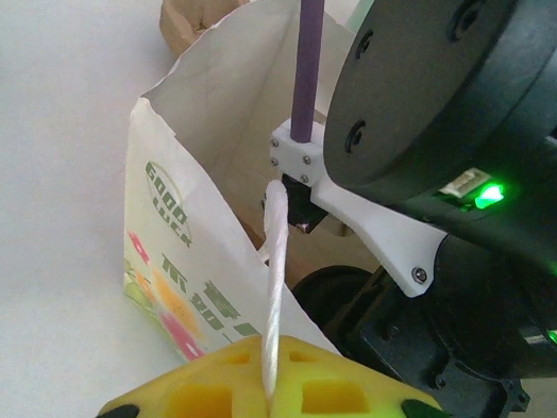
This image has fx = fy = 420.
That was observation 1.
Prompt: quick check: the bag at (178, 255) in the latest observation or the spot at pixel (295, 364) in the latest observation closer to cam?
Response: spot at pixel (295, 364) in the latest observation

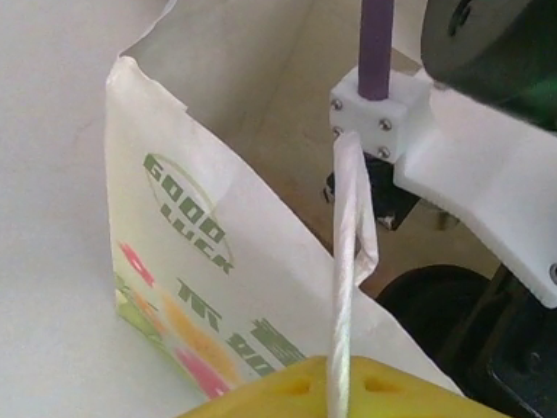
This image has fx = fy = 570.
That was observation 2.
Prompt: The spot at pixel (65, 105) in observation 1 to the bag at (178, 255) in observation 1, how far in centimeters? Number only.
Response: 32.6

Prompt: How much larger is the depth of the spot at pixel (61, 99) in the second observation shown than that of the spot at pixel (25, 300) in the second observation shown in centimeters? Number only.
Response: 5.4

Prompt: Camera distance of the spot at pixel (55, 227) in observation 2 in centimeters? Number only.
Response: 37.1

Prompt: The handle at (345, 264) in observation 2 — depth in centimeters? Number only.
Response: 8.0

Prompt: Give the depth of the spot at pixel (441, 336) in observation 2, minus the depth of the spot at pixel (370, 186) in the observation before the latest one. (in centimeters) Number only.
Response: 15.1

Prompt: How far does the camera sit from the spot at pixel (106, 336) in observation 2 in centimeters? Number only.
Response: 35.4

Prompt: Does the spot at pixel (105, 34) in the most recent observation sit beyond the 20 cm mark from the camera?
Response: Yep.

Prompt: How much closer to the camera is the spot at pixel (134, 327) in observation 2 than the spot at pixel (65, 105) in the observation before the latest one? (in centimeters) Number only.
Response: 6.9

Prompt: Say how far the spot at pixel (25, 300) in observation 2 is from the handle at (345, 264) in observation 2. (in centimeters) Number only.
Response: 31.7

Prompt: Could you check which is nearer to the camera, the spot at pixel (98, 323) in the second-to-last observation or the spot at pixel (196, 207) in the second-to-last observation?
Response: spot at pixel (196, 207) in the second-to-last observation

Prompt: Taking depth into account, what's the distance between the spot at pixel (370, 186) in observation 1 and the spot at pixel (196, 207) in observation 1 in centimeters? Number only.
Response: 8.5

